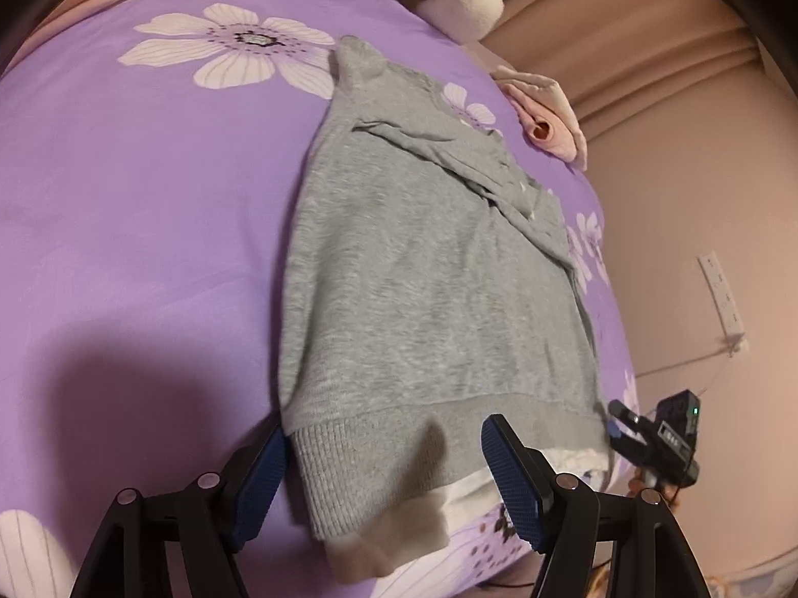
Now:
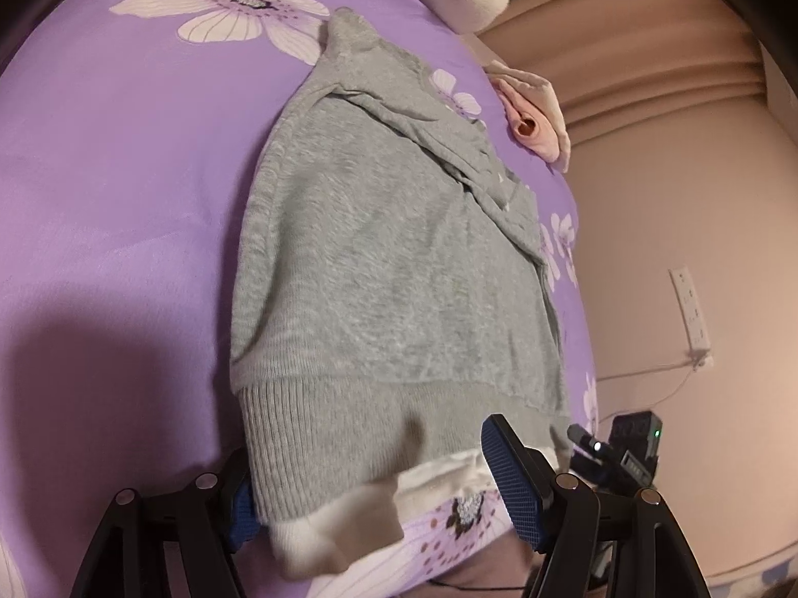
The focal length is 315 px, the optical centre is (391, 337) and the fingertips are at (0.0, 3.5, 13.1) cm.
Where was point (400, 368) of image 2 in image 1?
[444, 388]
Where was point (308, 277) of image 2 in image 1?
[341, 330]
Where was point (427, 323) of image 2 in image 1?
[467, 342]
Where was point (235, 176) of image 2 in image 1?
[278, 221]
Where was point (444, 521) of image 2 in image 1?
[492, 525]
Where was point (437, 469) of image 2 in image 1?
[484, 478]
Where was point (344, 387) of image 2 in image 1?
[381, 420]
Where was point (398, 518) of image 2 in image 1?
[446, 526]
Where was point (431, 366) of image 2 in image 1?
[472, 383]
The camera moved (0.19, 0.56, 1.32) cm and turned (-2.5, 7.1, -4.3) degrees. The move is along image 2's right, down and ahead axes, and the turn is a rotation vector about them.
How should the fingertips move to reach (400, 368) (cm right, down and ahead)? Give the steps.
Same point in image 1: (444, 388)
Lens distortion: small
Without the rotation = (444, 388) rotated by (2.5, -7.1, 4.3) degrees = (401, 376)
Parallax in y = 376 - 368 = 8 px, too small to triangulate
Estimated depth ≈ 15.0 cm
Right of the camera = (x - centre x) · depth / focal length = (400 - 391) · 15.0 / 315 = 0.4 cm
Down from the camera = (y - centre y) · depth / focal length = (368 - 337) · 15.0 / 315 = 1.5 cm
From the fingertips = (right, down, depth) - fingertips = (0.4, 1.5, 15.0) - (0.0, 3.5, 13.1) = (0.4, -2.0, 1.9) cm
If I closed now, would that point be between the fingertips? no
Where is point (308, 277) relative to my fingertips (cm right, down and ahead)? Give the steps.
Same point in image 1: (341, 330)
Lens distortion: too large to triangulate
Estimated depth ≈ 12.1 cm
Right of the camera = (x - centre x) · depth / focal length = (308 - 391) · 12.1 / 315 = -3.2 cm
Down from the camera = (y - centre y) · depth / focal length = (277 - 337) · 12.1 / 315 = -2.3 cm
From the fingertips = (right, down, depth) - fingertips = (-3.2, -2.3, 12.1) - (0.0, 3.5, 13.1) = (-3.2, -5.8, -1.0) cm
If I closed now, would that point be between the fingertips? no
